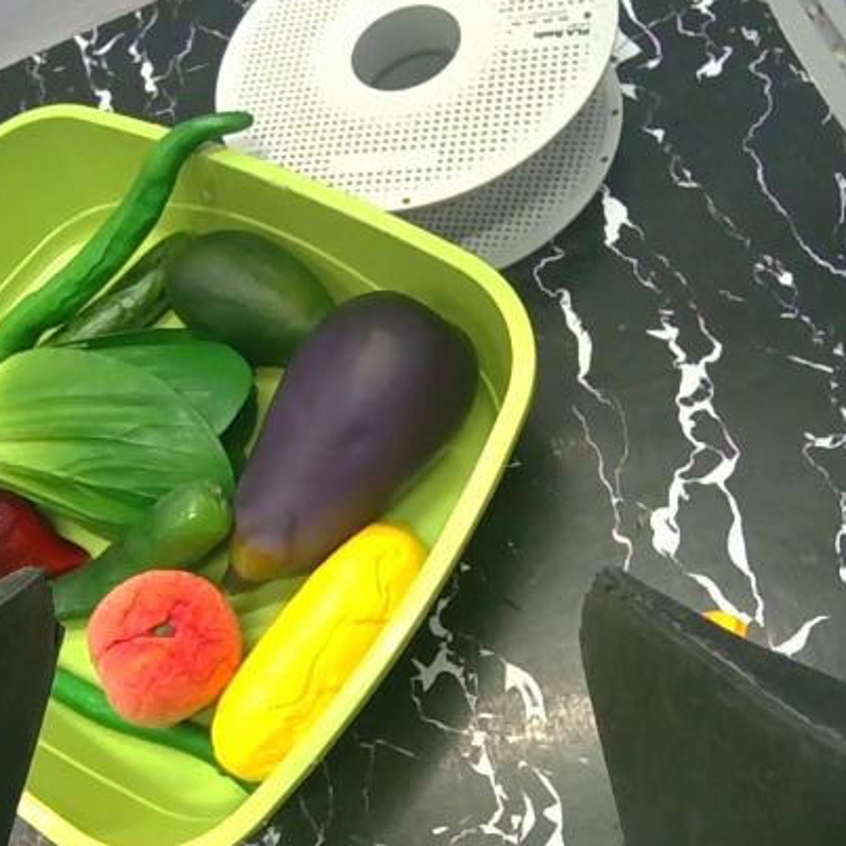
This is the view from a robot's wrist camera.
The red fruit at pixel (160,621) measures 5.9 centimeters across.
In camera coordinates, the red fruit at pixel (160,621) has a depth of 36.8 centimeters.
